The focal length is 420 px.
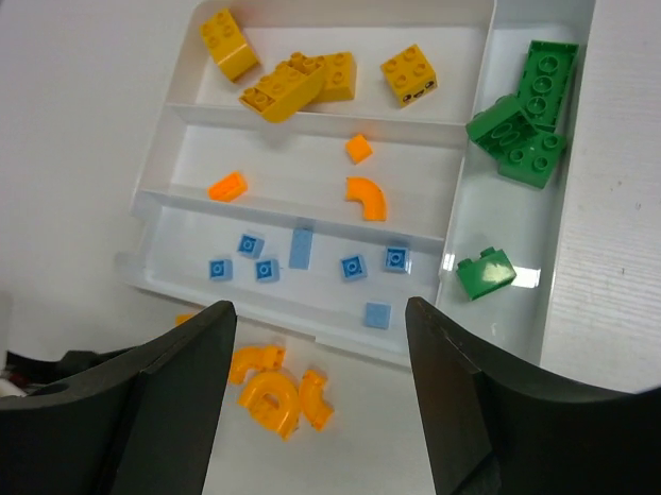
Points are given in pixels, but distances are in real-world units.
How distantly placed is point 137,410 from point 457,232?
259 millimetres

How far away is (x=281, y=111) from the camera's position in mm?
313

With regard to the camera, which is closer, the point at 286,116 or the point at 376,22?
the point at 286,116

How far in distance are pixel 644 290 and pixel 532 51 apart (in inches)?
7.07

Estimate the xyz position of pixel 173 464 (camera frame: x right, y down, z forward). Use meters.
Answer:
(-0.035, 0.048, 0.092)

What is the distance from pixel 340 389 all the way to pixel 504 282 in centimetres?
13.8

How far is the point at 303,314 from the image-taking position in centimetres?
32.1

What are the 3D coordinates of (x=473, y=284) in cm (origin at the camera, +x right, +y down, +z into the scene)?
(8.8, 2.3, 25.8)

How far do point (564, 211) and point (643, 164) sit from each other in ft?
0.213

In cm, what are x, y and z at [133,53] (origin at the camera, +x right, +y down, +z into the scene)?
(-20.8, -20.5, 44.4)

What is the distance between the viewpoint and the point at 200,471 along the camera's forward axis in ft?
0.360

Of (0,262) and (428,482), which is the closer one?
(428,482)

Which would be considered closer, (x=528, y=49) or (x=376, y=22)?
(x=528, y=49)

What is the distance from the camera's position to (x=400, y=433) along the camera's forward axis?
11.23 inches

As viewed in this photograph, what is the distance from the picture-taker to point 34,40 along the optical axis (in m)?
0.502

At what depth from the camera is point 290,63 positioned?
0.329 meters

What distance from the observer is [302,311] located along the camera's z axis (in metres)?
0.322

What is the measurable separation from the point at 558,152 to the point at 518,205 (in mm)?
42

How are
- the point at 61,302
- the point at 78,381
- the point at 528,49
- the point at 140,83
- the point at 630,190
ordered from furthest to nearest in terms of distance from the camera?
1. the point at 140,83
2. the point at 61,302
3. the point at 528,49
4. the point at 630,190
5. the point at 78,381

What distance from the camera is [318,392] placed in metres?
0.303

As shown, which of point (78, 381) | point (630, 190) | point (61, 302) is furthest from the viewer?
point (61, 302)

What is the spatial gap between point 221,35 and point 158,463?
1.166ft

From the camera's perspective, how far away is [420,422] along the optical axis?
0.928 feet
